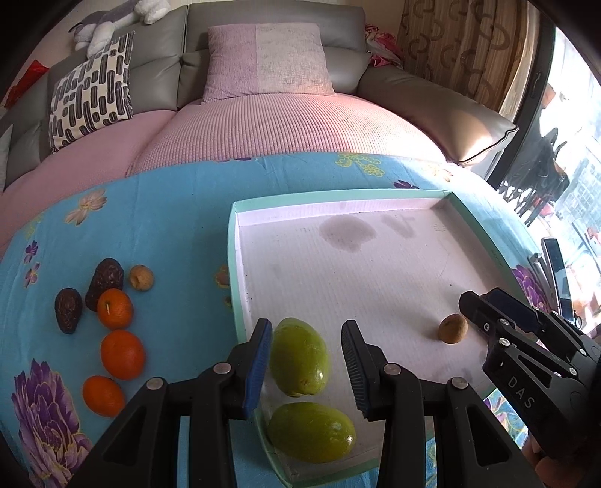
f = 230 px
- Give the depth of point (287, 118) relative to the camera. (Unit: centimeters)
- 40.4 centimeters
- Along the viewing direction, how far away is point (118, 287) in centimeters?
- 15.9 centimeters
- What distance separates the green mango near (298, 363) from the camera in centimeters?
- 11.0 centimeters
